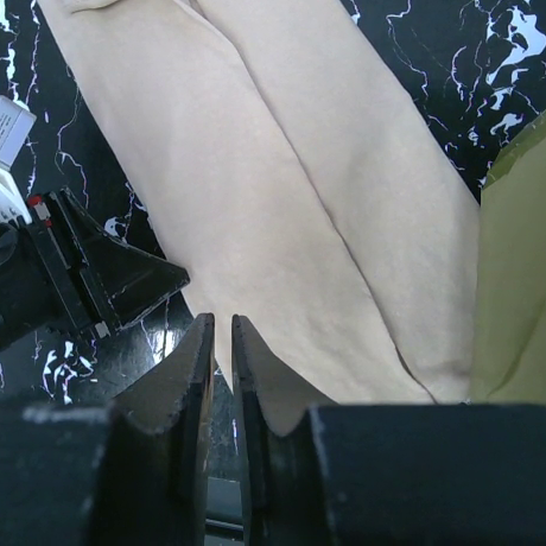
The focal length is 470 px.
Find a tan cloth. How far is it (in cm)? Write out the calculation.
Position in the image: (289, 172)
Edges: (156, 232), (411, 103)
Apparent size = √((411 - 156)² + (232 - 103)²) = 286 px
Real size ≈ 21.9 cm
Distance from the camera = focal length × real size / apparent size = 470 × 21.9 / 286 = 36.0 cm
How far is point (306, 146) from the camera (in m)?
0.360
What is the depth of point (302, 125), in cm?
36.2
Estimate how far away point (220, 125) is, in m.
0.373
